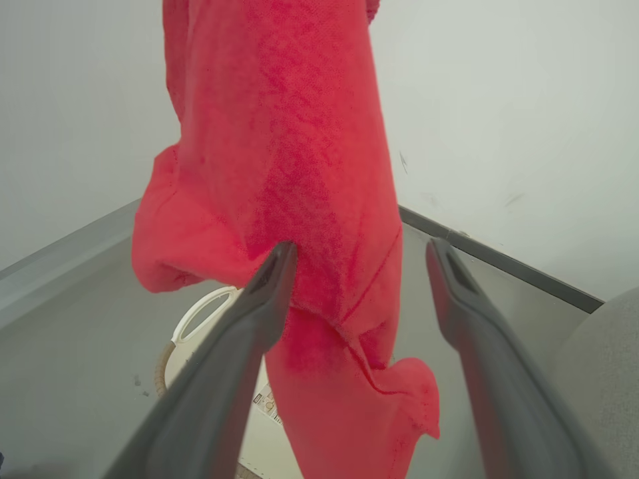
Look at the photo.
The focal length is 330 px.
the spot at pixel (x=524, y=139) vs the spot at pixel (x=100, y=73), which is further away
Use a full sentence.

Seen from the camera, of the spot at pixel (x=524, y=139) and the spot at pixel (x=100, y=73) the further one is the spot at pixel (x=100, y=73).

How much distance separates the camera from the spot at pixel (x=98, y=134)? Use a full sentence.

Seen from the camera, the spot at pixel (x=98, y=134) lies at a depth of 0.770 meters.

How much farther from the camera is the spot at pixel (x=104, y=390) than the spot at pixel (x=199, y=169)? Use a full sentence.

Compared with the spot at pixel (x=199, y=169), the spot at pixel (x=104, y=390) is farther from the lens by 0.489 meters.

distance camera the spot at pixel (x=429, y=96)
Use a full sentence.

The z-distance from the camera to the spot at pixel (x=429, y=96) is 0.708 meters.

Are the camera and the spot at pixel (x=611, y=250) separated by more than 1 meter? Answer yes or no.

no

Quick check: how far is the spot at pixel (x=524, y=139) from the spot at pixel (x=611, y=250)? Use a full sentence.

The spot at pixel (x=524, y=139) and the spot at pixel (x=611, y=250) sit about 0.290 meters from each other.

